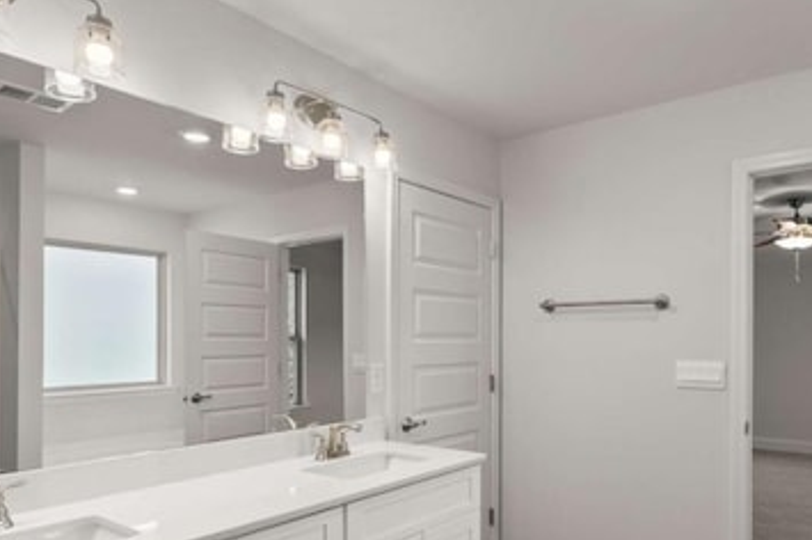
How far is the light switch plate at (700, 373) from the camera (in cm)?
274.6
